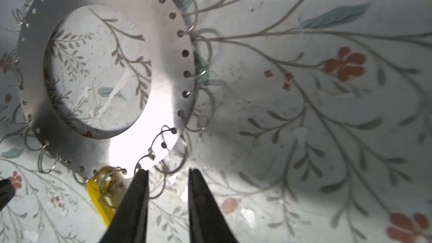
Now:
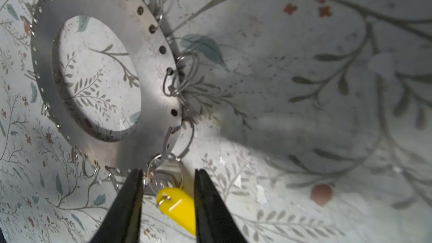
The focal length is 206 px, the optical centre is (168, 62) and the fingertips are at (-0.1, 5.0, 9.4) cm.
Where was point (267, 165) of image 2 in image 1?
[201, 172]
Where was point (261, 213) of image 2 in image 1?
[178, 208]
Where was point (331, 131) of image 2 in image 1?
[255, 164]
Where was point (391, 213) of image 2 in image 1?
[266, 229]
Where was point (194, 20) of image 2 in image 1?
[201, 43]
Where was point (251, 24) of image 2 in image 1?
[239, 69]
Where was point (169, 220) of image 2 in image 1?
[88, 194]
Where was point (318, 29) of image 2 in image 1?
[278, 95]
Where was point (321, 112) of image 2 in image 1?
[255, 149]
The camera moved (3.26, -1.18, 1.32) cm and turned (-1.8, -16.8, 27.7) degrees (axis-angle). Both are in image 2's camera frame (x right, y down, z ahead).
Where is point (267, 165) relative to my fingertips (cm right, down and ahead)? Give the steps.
In image 1: (201, 172)
Lens distortion: small
Corrected for the turn = (201, 172) rotated by (1.8, 16.8, -27.7) degrees = (319, 132)
Shift in x = 319 - 267 = 52 px
Pixels from centre = 319 - 168 = 151 px
Depth = (focal length × move right - pixels from centre × move ahead) / shift = (206 × 3.26 - 151 × 1.32) / 52 = (671.56 - 199.32) / 52 = 472.24 / 52 = 9.1 cm
Right of the camera ≈ 4.4 cm
Down from the camera ≈ 4.3 cm
Offset = (right, down, depth) - fingertips = (4.4, 4.3, 9.1) - (-0.1, 5.0, 9.4) = (4.5, -0.7, -0.3) cm
Between the fingers? maybe
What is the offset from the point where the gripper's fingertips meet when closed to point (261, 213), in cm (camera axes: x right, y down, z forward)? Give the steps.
In image 1: (178, 208)
Lens distortion: small, but non-square pixels can throw off triangulation
Depth by eye ≈ 10.5 cm
Right of the camera ≈ 4.8 cm
Down from the camera ≈ 7.2 cm
Offset = (right, down, depth) - fingertips = (4.8, 7.2, 10.5) - (-0.1, 5.0, 9.4) = (4.9, 2.2, 1.1) cm
Between the fingers? no
